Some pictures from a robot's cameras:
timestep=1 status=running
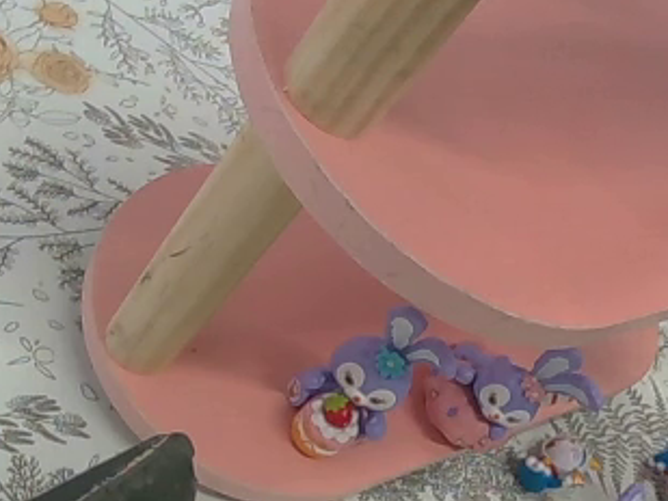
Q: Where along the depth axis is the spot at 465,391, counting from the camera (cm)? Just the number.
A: 40.2
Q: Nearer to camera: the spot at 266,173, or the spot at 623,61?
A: spot at 266,173
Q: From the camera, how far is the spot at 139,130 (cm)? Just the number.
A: 47.2
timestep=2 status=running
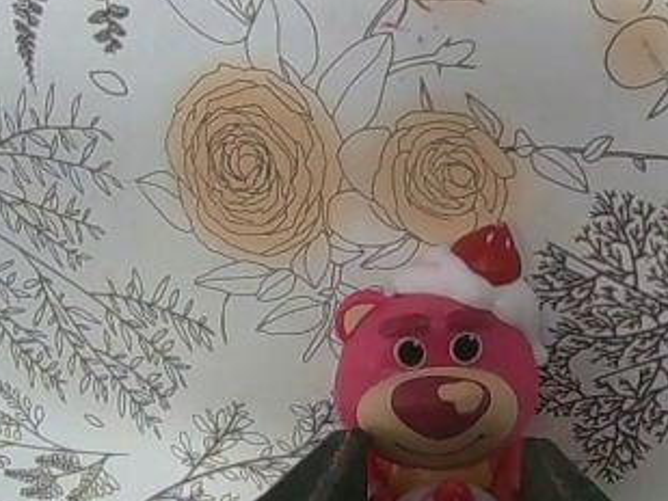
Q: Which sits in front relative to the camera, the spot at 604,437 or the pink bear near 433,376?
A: pink bear near 433,376
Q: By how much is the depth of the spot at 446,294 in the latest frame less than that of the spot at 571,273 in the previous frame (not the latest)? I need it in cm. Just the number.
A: 12.8
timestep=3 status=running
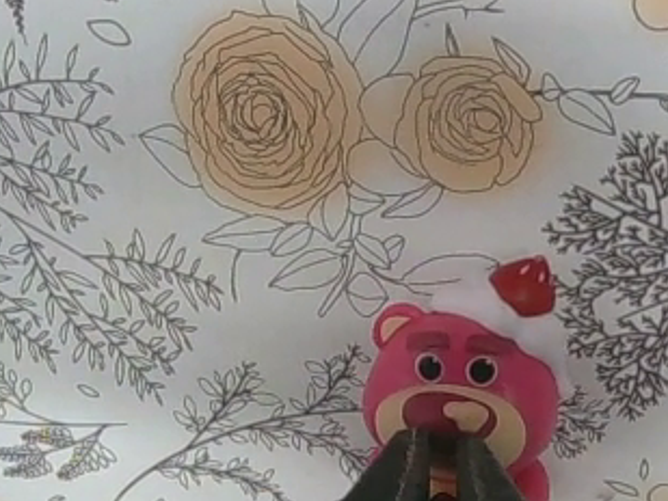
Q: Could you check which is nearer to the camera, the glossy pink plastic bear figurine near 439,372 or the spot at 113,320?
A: glossy pink plastic bear figurine near 439,372
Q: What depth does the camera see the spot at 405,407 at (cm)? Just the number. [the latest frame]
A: 14.5
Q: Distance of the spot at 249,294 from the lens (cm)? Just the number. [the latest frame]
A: 19.1
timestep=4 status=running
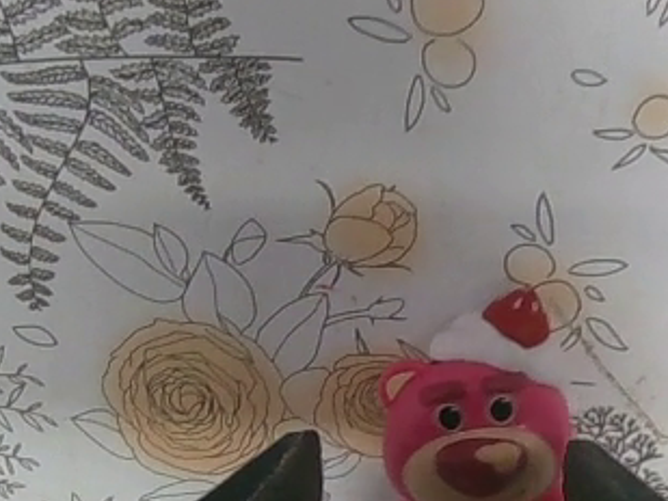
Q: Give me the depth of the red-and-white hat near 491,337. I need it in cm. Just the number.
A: 15.9
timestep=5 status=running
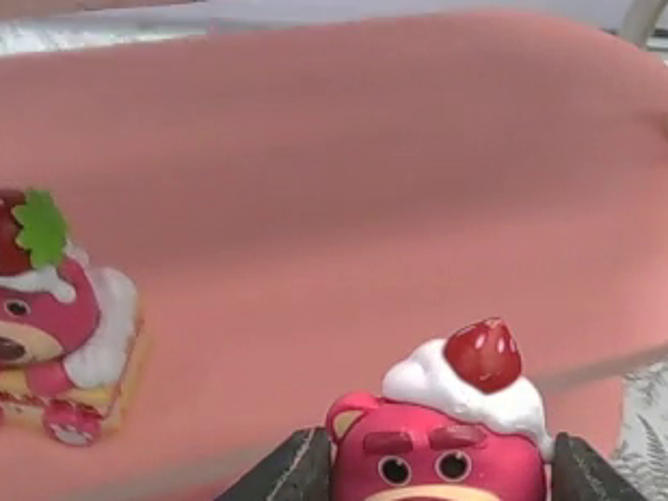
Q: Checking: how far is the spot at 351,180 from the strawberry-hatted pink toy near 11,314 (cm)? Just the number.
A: 13.3
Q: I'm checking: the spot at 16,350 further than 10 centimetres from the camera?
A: Yes.
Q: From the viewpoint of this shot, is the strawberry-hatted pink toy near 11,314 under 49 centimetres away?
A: Yes.
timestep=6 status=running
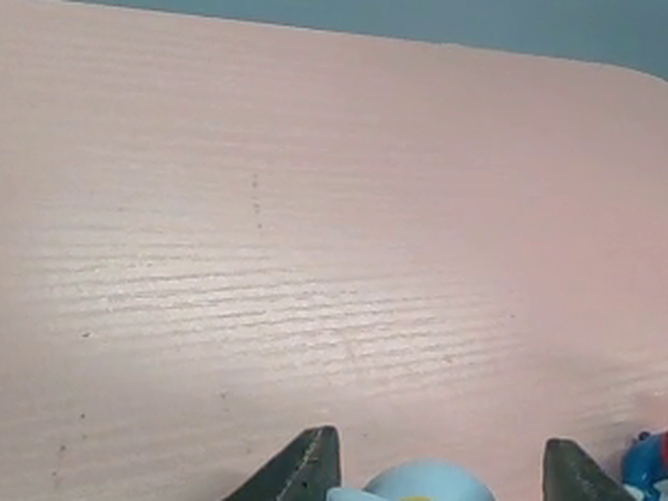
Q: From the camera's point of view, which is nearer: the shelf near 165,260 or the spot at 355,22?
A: shelf near 165,260
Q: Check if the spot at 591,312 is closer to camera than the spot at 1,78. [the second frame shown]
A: Yes.
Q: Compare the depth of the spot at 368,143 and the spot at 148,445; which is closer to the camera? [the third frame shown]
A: spot at 368,143
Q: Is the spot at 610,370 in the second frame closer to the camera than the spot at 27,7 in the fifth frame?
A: No.
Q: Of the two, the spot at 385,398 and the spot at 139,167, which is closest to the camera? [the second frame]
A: spot at 385,398
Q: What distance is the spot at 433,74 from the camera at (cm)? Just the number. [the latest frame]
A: 23.8
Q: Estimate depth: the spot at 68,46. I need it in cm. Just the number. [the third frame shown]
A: 18.8
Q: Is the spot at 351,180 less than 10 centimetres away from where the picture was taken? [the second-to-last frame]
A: No.
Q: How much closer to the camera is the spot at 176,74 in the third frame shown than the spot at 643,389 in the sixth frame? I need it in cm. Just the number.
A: 3.2
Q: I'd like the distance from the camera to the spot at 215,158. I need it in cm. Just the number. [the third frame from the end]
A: 17.0
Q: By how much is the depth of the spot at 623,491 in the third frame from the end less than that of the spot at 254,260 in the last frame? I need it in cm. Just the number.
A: 8.1
